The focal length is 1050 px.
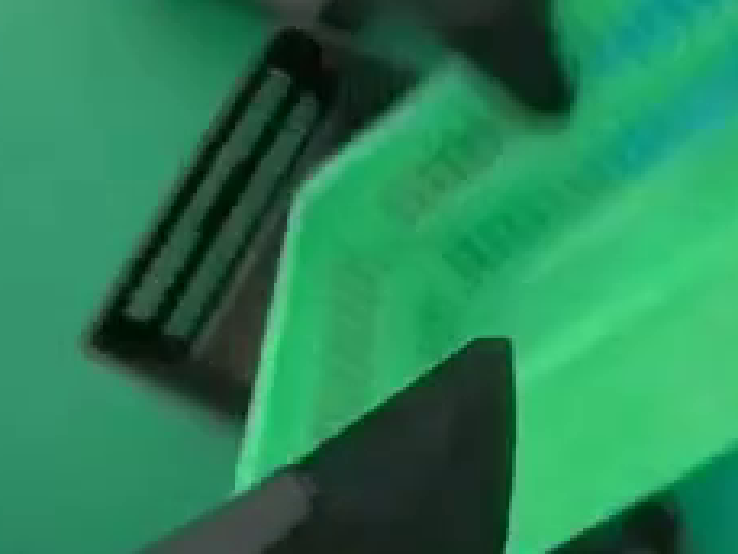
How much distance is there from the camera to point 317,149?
0.483 metres

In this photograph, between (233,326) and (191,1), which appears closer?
(233,326)

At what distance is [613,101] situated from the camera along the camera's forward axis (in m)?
0.273

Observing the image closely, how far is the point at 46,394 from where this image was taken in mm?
499

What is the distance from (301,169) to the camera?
1.582 ft

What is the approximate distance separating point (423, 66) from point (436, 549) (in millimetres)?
381

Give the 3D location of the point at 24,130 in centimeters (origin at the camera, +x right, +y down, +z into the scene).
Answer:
(-15.8, -7.1, 54.5)

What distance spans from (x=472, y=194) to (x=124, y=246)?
9.98 inches

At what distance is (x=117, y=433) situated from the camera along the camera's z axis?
482 millimetres

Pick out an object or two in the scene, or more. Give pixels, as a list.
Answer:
- basket [655, 194]

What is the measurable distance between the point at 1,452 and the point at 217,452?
0.097 m

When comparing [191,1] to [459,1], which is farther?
[191,1]

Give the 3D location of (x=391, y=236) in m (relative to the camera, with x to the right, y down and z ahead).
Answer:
(0.007, -0.011, 0.303)

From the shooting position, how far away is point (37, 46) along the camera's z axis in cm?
55.8

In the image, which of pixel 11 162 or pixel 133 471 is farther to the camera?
pixel 11 162

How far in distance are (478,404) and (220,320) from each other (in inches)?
15.46

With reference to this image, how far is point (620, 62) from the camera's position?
0.268 m

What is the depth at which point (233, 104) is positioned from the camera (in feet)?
1.452
